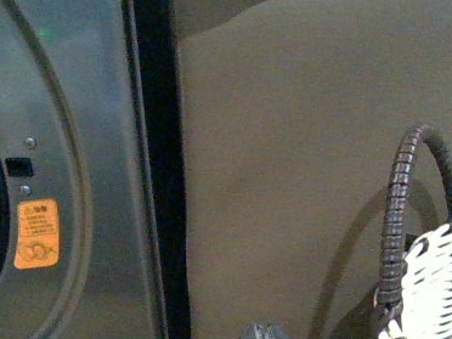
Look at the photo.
Input: Jaw opening for the yellow sticker at (x=35, y=235)?
Output: About 3.4 cm
Input: Give the depth of the yellow sticker at (x=35, y=235) relative to the camera.
Output: About 37.7 cm
